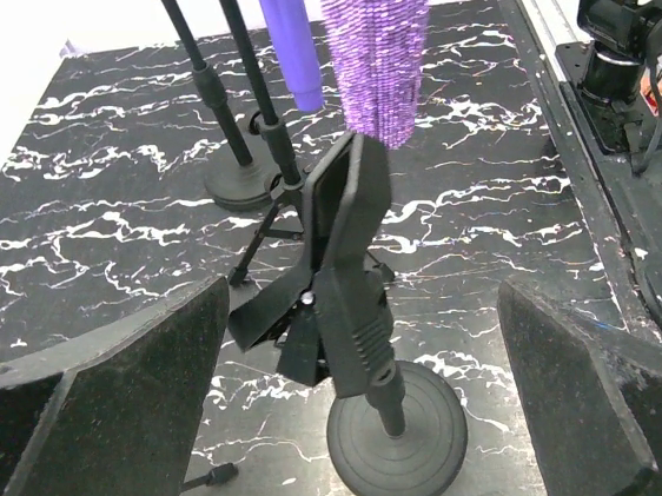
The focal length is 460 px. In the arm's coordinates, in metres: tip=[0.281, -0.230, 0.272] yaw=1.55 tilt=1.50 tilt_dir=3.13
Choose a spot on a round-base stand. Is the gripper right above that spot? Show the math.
Round-base stand: pixel (402, 473)
Spot straight below the gripper: (362, 288)
Offset right in the picture ≈ -0.003 m
Offset up in the picture ≈ -0.017 m
Picture right, in the arm's axes = (cos(yaw), sin(yaw)) = (cos(1.55), sin(1.55)) = (0.021, 1.000)
Picture up, in the arm's axes = (-sin(yaw), cos(yaw)) = (-1.000, 0.021)
Move = offset right * picture right + offset up * picture up = -0.003 * (0.021, 1.000) + (-0.017) * (-1.000, 0.021) = (0.017, -0.003) m
Goal = tip + move = (0.281, -0.230) + (0.017, -0.003) = (0.298, -0.233) m
Distance to move = sqrt(0.017^2 + (-0.003)^2) = 0.017 m
Lined up (within 0.02 m)? 0.017 < 0.02, so yes
